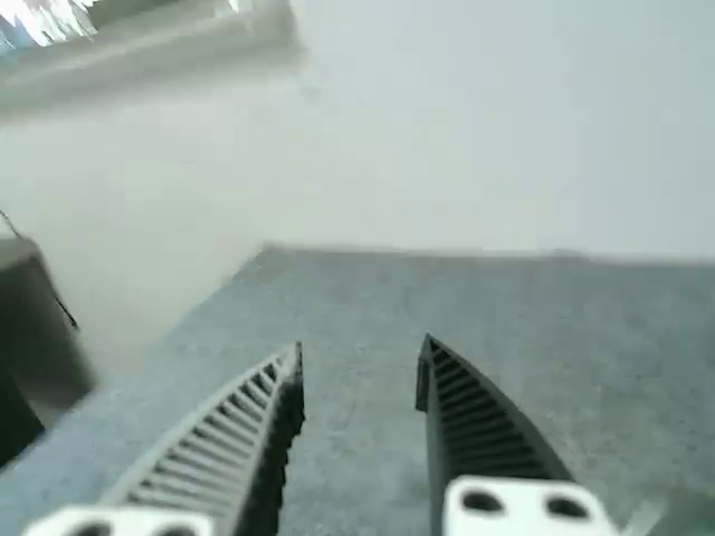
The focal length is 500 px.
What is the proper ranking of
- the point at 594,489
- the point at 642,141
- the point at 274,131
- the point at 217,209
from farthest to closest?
the point at 217,209 → the point at 274,131 → the point at 642,141 → the point at 594,489

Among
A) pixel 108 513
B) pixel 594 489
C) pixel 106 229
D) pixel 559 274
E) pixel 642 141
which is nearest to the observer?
pixel 108 513

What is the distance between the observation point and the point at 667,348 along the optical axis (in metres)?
0.359

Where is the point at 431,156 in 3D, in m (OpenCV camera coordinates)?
(0.075, -0.110, 0.492)

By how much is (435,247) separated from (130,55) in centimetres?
41.0

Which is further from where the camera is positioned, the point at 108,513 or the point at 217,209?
the point at 217,209

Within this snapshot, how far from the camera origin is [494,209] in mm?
489

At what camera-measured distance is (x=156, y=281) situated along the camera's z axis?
812mm

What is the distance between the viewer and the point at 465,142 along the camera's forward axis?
469 mm

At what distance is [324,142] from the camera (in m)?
0.542

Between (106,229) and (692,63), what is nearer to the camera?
(692,63)

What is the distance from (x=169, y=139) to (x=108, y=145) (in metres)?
0.124

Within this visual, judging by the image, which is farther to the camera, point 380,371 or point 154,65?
point 154,65

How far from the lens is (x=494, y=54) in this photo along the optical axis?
41.9cm

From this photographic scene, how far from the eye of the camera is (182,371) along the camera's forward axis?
46.2cm

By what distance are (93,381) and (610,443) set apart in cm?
109.0

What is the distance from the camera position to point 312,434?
36.0cm

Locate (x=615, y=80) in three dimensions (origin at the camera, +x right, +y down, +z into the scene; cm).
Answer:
(19.9, -14.4, 38.8)

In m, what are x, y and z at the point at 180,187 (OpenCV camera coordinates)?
(-0.236, -0.111, 0.681)

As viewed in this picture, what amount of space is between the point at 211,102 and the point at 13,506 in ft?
1.426

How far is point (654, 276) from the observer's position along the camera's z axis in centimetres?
43.2

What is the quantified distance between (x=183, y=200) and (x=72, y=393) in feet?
2.089

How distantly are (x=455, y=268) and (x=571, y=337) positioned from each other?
0.491ft
